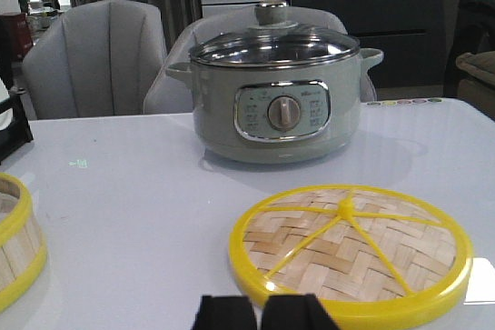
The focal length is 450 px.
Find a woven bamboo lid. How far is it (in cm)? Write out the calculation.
Pixel: (385, 259)
Edges: (231, 260), (471, 260)
Apparent size = 471 - 231 = 240 px
Real size ~ 20.5 cm
Distance from the camera = focal length * real size / apparent size = 450 * 20.5 / 240 = 38.4 cm
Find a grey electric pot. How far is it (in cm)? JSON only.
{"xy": [273, 86], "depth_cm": 53.9}
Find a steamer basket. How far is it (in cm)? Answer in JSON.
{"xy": [5, 243], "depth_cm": 38.5}
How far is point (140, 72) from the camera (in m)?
1.388
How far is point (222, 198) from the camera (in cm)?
54.8
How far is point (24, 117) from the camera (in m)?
0.751
